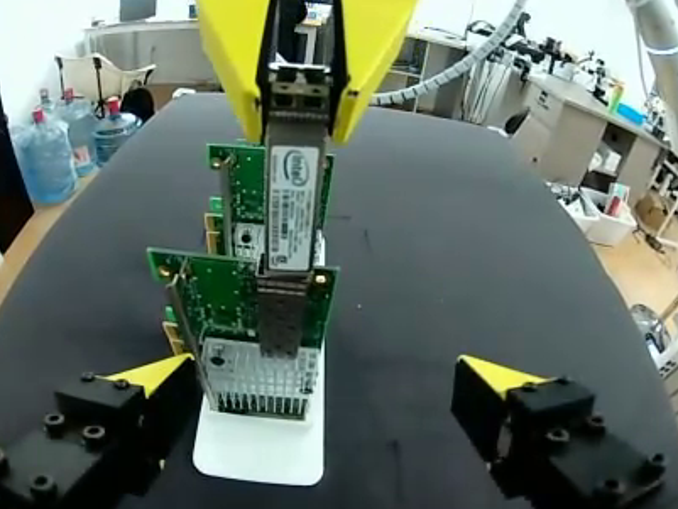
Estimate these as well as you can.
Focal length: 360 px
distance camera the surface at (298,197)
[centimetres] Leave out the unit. 8.6
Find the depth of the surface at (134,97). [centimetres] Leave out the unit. 167.0
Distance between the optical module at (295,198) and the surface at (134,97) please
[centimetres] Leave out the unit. 216.2
